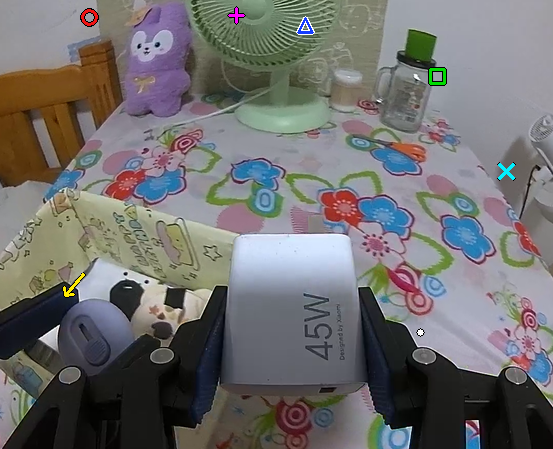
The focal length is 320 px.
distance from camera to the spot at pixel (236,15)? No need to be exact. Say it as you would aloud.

three hundred forty-four millimetres

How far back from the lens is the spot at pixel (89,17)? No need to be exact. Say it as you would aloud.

four hundred eighty millimetres

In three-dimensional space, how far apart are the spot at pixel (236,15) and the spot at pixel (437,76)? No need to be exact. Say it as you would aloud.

four hundred seventy-four millimetres

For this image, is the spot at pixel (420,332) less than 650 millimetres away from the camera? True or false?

true

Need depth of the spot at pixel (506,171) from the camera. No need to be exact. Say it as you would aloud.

seven hundred forty-two millimetres

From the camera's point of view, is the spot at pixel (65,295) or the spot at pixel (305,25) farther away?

the spot at pixel (305,25)

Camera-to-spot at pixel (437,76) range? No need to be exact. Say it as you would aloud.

five hundred eighty millimetres

